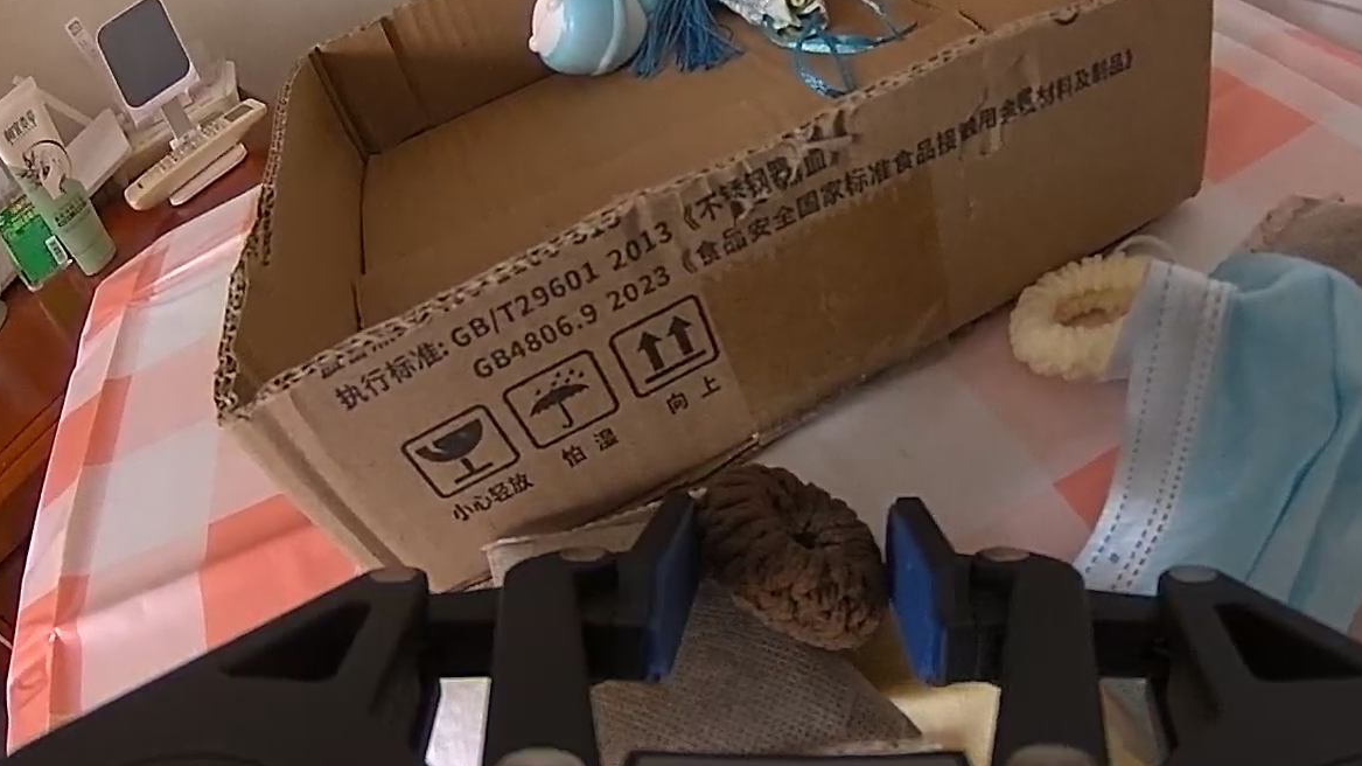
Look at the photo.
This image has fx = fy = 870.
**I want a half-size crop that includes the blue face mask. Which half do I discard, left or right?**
Left

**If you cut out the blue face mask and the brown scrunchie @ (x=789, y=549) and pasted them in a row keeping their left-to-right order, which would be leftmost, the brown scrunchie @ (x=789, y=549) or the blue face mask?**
The brown scrunchie

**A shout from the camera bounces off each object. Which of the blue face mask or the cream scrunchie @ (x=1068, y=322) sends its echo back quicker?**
The blue face mask

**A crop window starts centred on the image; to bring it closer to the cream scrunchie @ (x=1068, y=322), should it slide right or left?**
Right

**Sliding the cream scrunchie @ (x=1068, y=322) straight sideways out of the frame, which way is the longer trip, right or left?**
Left

